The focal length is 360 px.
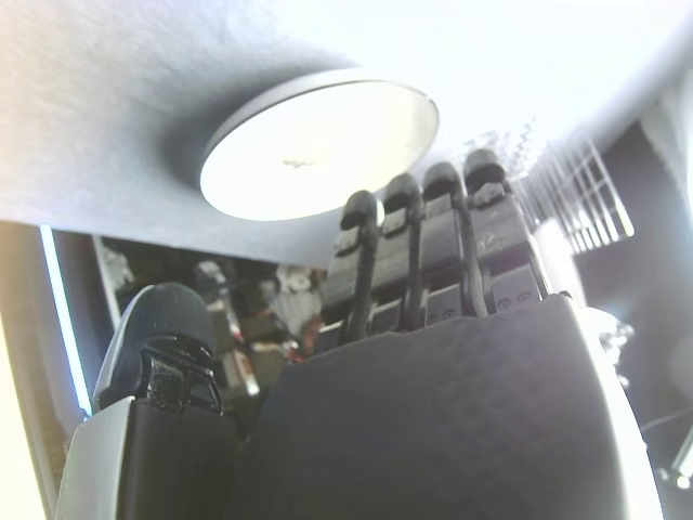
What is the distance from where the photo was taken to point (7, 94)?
6.39 inches

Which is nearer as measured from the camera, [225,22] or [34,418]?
[225,22]

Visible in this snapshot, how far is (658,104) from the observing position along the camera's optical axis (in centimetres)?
50.3

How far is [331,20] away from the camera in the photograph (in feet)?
0.628

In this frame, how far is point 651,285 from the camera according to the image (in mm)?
634

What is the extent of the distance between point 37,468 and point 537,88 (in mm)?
691

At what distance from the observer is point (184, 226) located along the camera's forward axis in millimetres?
369

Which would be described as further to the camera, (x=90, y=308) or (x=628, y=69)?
(x=90, y=308)

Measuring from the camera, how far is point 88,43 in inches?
6.12

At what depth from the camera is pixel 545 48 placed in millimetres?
286

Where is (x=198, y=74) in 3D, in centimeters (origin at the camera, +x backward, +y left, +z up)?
(-19.4, 9.4, 11.1)

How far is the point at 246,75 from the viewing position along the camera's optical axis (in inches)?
8.13

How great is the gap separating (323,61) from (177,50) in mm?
81

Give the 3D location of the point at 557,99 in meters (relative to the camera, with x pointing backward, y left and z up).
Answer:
(-0.382, -0.201, 0.191)

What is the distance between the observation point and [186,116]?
221 mm

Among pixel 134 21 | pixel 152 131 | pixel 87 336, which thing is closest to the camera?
pixel 134 21

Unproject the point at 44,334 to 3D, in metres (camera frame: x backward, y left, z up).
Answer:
(-0.472, 0.439, -0.078)

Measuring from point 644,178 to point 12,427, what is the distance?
3.174 ft

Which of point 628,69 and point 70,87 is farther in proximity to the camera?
point 628,69

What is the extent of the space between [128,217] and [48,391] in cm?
31.5

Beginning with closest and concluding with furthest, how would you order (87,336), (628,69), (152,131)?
(152,131), (628,69), (87,336)

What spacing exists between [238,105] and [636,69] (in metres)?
0.421

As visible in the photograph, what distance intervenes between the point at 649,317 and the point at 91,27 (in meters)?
0.823
